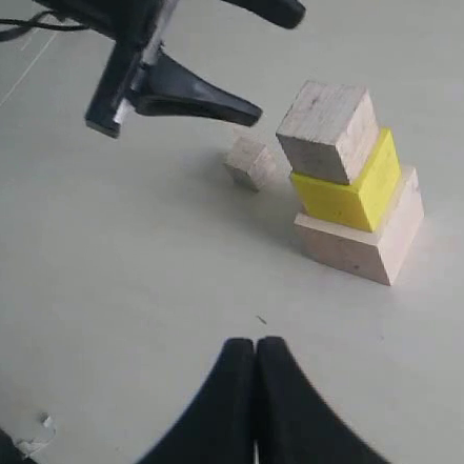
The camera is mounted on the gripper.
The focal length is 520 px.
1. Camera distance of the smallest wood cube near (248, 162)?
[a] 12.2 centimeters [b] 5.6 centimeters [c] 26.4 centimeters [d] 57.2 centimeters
[d] 57.2 centimeters
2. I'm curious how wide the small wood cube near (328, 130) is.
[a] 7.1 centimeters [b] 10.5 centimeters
[a] 7.1 centimeters
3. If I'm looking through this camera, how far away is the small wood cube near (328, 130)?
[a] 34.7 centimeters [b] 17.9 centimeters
[a] 34.7 centimeters
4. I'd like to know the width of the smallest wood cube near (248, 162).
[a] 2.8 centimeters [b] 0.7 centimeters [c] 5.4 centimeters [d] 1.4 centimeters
[c] 5.4 centimeters
